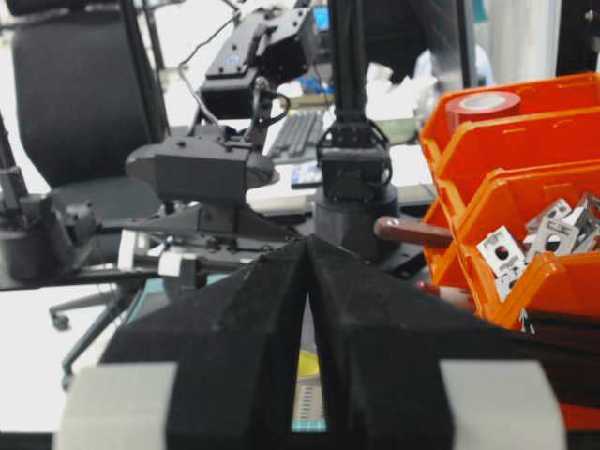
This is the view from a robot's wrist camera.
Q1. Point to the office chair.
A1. (70, 94)

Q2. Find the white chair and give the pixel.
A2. I'd need a view that shows the white chair, and this one doesn't.

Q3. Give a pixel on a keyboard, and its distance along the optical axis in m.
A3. (298, 134), 1.23 m

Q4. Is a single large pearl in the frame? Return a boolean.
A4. false

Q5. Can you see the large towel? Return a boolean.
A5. false

